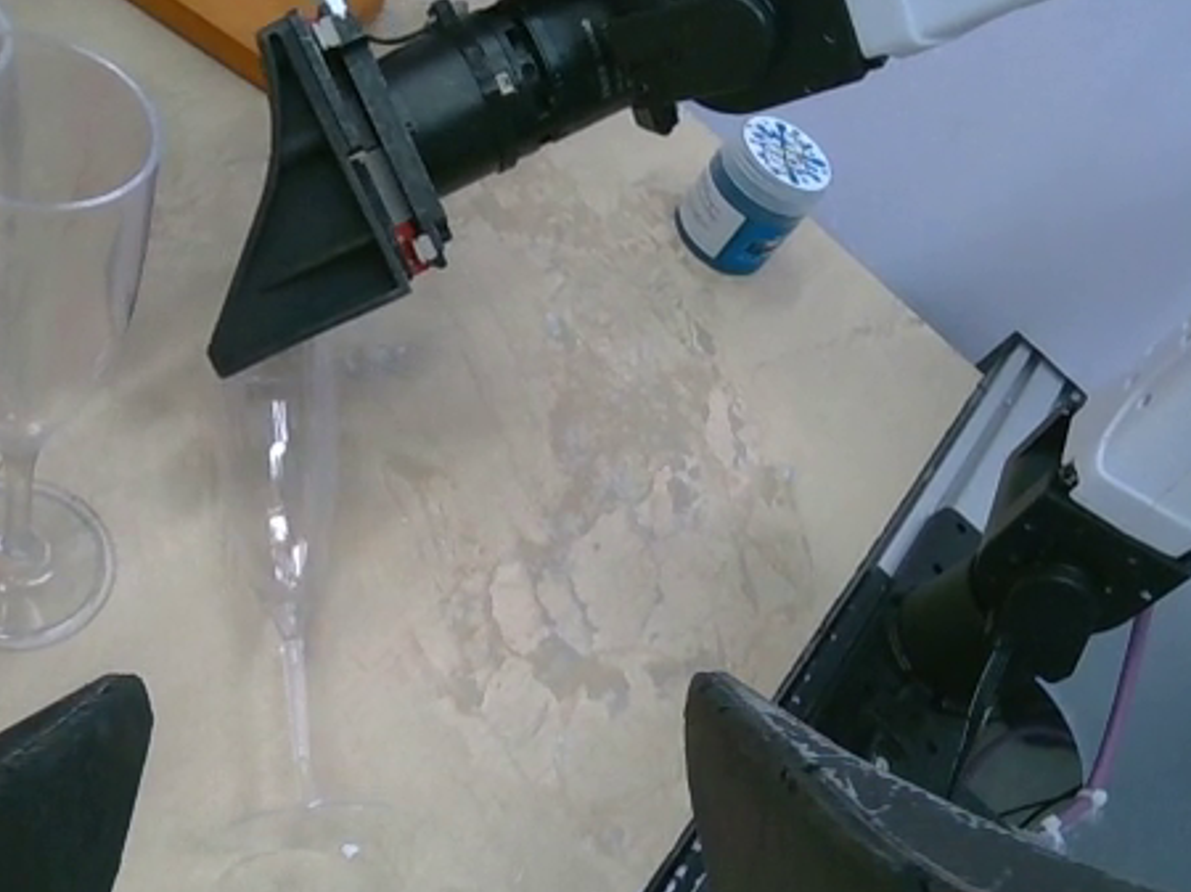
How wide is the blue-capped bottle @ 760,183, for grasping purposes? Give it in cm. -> 6.0 cm
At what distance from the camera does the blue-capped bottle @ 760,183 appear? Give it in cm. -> 57.4 cm
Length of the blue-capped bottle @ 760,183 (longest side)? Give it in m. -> 0.089 m
